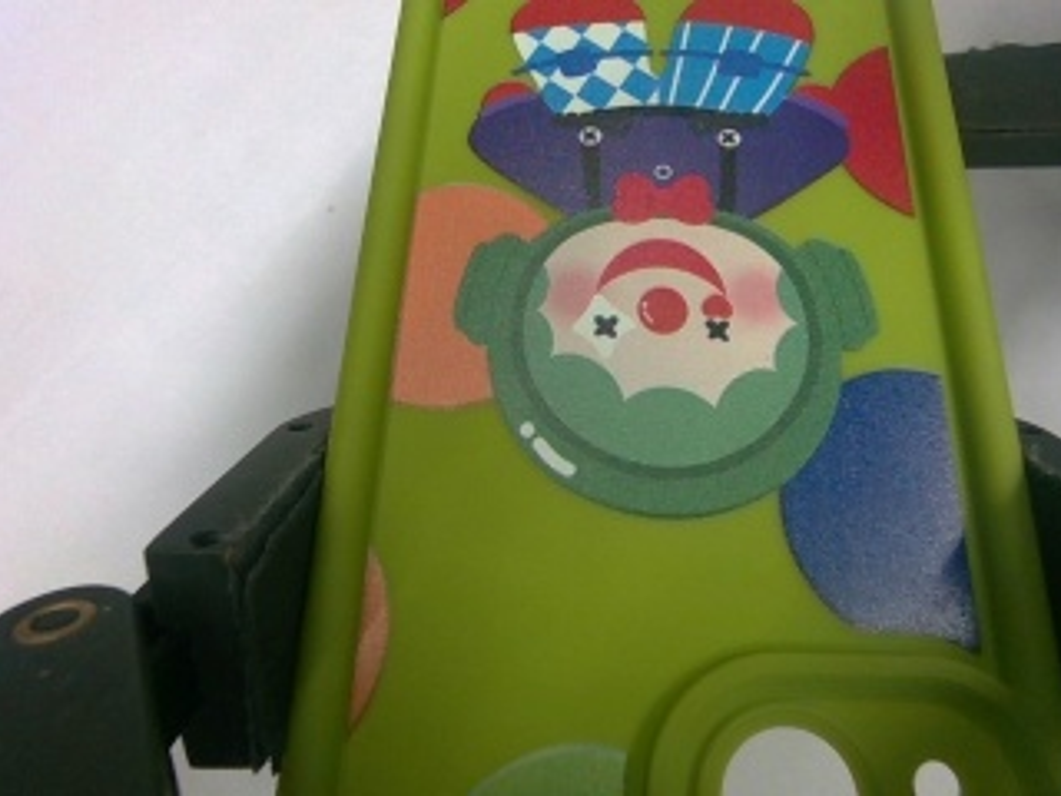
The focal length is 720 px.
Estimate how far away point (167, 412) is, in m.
0.160
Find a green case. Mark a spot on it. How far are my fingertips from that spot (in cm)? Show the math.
Where the fingertips would meet: at (648, 445), depth ≈ 11.4 cm
Green case: at (678, 545), depth ≈ 7.0 cm
Forward = object depth - fingertip depth = 7.0 - 11.4 = -4.4 cm
Right of the fingertips ≈ -0.1 cm
Down from the fingertips ≈ 0.7 cm
Distance = sqrt(forward^2 + right^2 + down^2) = sqrt((-4.4)^2 + (-0.1)^2 + 0.7^2) = 4.5 cm
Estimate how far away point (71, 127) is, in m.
0.180
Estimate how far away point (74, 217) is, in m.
0.173
